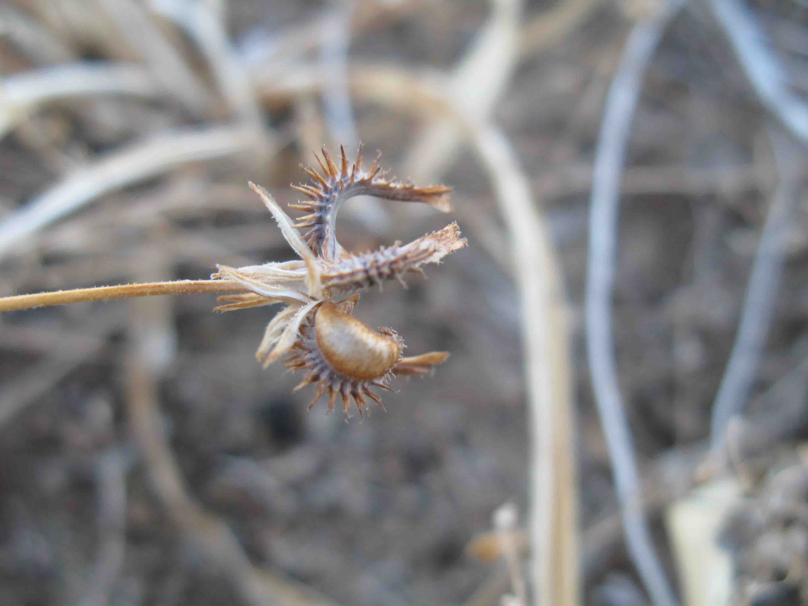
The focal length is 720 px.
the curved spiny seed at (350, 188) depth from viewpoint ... 5 centimetres.
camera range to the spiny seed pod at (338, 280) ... 5 centimetres.
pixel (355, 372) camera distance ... 5 centimetres.
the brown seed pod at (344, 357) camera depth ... 5 centimetres.
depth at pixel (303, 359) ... 5 centimetres.
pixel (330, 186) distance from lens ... 5 centimetres.
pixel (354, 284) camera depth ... 5 centimetres.
